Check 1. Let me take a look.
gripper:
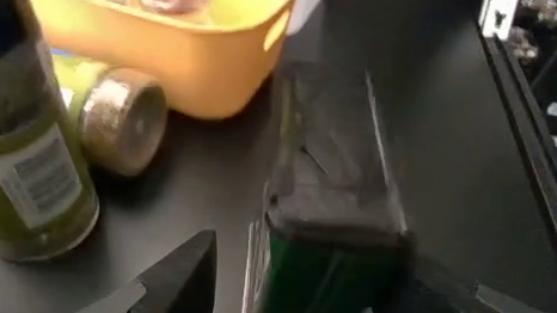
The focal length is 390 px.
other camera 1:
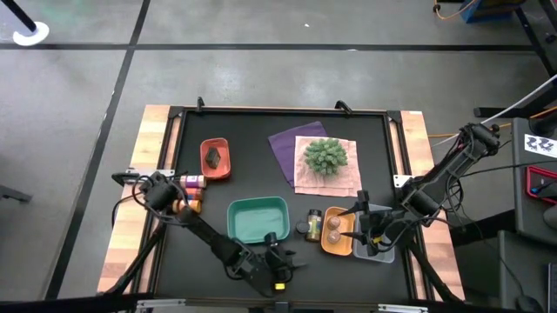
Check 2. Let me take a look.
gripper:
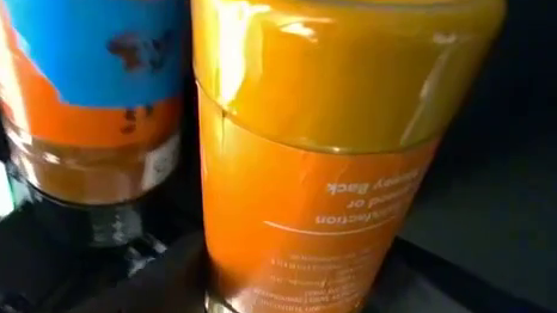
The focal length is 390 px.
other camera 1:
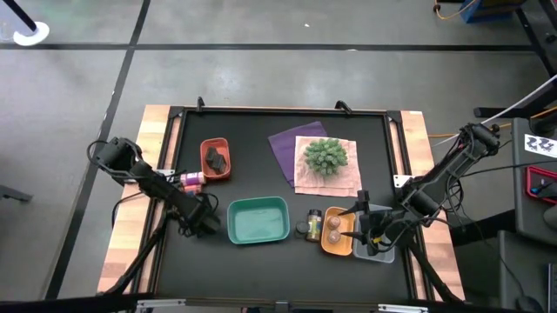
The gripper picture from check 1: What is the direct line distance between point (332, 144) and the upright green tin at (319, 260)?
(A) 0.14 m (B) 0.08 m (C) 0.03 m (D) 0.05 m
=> (C)
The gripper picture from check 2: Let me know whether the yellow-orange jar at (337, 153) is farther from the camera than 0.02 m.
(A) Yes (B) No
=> (A)
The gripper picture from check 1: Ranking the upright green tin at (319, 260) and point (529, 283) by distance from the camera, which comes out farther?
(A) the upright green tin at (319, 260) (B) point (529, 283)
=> (B)
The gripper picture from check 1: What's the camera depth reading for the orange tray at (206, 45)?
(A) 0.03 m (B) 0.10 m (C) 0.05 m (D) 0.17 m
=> (D)
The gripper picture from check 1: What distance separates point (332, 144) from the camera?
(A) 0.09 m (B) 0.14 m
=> (A)
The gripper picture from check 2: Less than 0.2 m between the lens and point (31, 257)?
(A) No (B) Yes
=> (B)
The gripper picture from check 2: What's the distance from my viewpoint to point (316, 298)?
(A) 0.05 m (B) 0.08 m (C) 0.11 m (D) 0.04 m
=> (B)
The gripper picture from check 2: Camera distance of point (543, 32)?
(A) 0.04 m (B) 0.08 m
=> (B)
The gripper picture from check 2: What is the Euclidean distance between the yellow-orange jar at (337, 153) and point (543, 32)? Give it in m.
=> 0.05 m
